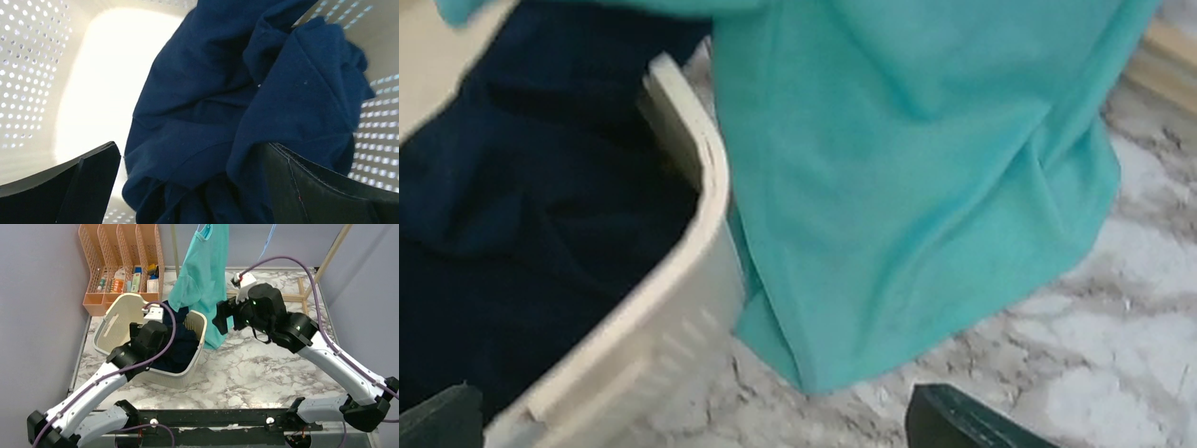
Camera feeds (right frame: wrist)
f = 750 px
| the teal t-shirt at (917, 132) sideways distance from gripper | Right by 12 cm. |
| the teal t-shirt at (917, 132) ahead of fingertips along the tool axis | 28 cm. |
